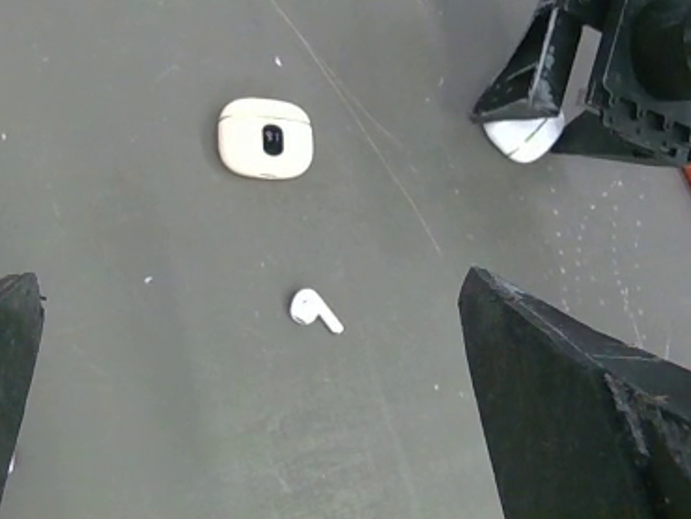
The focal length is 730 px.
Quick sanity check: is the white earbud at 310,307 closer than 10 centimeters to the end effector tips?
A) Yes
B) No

B) No

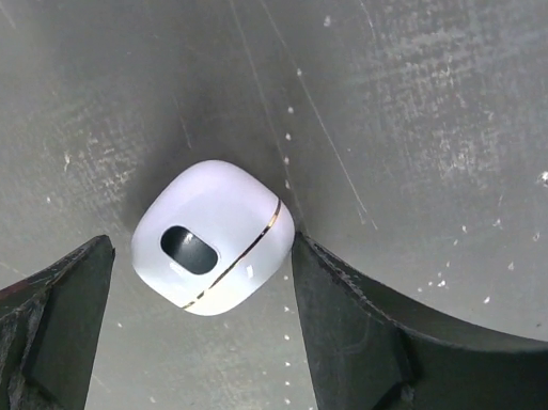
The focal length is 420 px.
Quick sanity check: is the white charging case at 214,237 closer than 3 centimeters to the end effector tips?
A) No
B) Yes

B) Yes

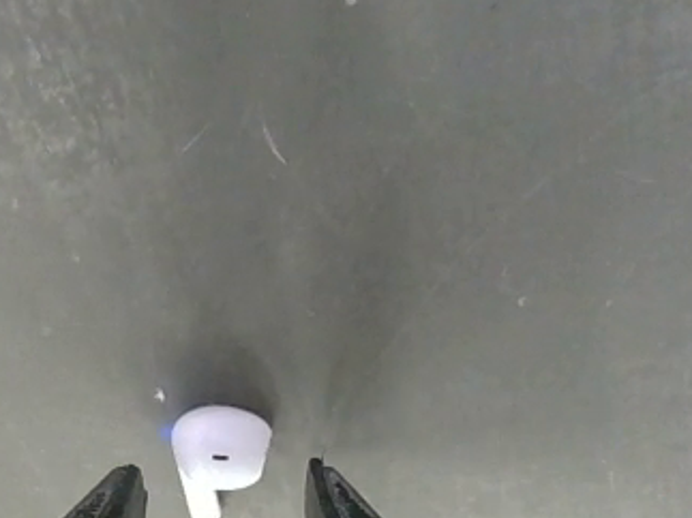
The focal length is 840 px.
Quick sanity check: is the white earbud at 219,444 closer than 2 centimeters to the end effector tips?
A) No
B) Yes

B) Yes

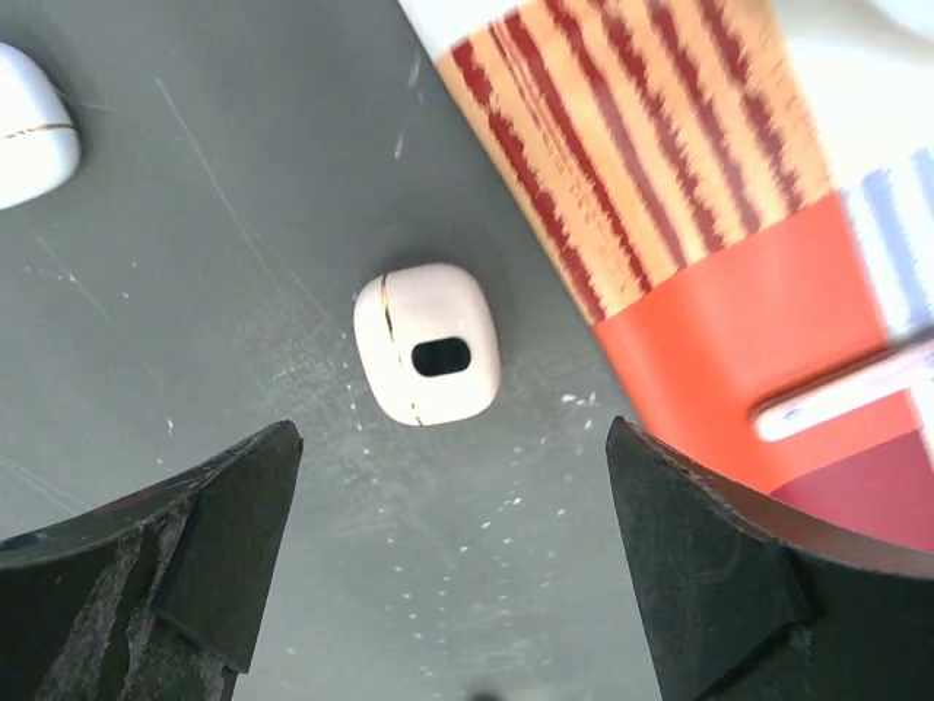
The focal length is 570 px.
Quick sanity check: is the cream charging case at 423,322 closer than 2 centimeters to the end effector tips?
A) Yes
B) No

B) No

